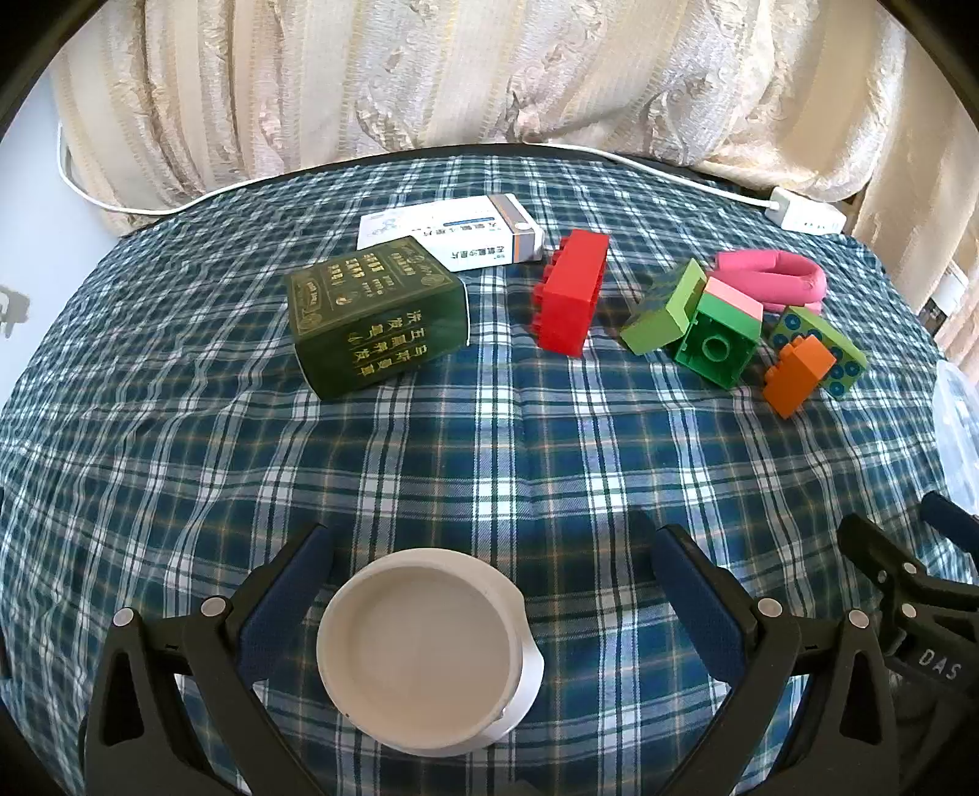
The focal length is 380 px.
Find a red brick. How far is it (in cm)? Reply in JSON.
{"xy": [573, 300], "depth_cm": 13.8}
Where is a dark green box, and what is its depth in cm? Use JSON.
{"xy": [374, 316], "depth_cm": 12.2}
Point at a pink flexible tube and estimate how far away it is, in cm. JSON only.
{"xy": [774, 276], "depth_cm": 14.1}
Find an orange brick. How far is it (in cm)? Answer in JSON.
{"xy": [796, 374], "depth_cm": 12.8}
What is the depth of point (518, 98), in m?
0.302
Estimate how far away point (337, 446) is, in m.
0.131
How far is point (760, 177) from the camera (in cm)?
28.8
